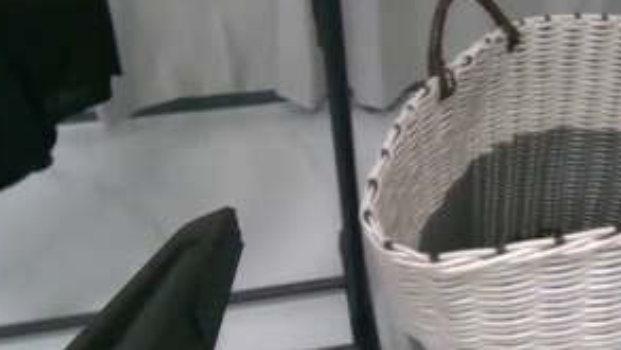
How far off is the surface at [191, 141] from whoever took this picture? 1.50 m
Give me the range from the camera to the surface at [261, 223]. 1.23 m
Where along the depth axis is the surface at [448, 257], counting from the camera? 0.46 m
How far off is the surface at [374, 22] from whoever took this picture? 1.38 m
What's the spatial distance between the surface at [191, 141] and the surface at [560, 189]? 0.85 m
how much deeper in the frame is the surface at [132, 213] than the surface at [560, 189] 0.45 m
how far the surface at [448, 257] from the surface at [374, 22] 0.99 m
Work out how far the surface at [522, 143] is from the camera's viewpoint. 0.81 m
